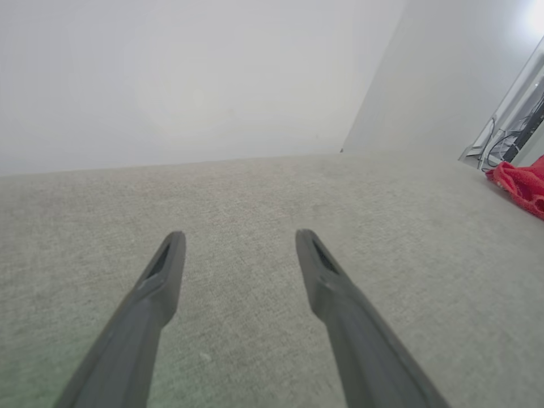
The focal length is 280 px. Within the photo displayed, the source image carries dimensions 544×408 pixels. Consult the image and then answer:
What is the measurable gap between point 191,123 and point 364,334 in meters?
0.408

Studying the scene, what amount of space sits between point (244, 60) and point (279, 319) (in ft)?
1.291

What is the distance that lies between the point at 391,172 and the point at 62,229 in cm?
32.3

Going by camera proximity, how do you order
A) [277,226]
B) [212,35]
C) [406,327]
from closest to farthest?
1. [406,327]
2. [277,226]
3. [212,35]

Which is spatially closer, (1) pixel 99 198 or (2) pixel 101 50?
(1) pixel 99 198

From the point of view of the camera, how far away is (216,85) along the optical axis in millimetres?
409

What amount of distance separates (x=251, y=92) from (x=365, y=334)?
44.8 centimetres

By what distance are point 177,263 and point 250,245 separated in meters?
0.094

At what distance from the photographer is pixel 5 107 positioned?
261 millimetres

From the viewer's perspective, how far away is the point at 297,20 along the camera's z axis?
436 millimetres

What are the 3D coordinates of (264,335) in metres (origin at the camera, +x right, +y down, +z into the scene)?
(-0.004, 0.063, 0.134)

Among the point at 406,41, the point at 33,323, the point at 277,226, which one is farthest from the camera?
the point at 406,41

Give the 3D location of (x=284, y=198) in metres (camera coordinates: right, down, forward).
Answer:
(0.010, -0.005, 0.234)

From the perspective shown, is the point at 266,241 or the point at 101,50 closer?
the point at 266,241

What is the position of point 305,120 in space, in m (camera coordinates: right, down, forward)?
(0.068, -0.173, 0.580)

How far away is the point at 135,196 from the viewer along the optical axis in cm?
19.8

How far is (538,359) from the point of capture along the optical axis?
15.8 centimetres

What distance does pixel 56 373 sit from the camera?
0.337 feet

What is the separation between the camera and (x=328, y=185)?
0.268 m

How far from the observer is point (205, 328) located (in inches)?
5.15

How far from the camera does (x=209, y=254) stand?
167 millimetres

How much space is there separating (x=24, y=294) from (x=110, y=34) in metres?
0.298

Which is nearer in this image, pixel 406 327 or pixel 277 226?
pixel 406 327
